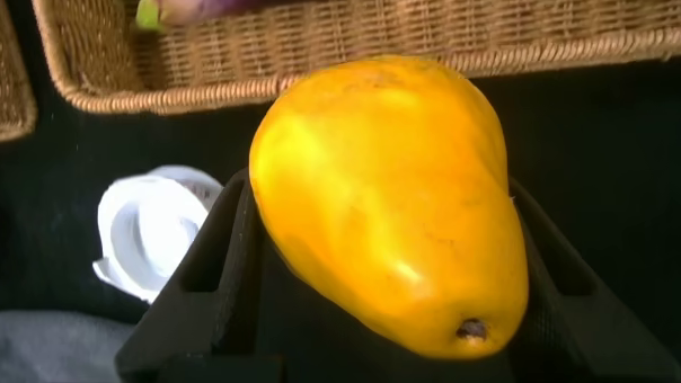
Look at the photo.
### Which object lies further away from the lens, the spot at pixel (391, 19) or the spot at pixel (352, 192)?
the spot at pixel (391, 19)

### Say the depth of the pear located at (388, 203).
75 mm

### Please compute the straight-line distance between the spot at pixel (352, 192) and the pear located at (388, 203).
9 mm

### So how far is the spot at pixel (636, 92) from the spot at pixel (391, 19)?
160 mm

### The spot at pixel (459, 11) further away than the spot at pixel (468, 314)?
yes

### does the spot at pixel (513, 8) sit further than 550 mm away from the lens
no

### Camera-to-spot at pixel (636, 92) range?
226 mm

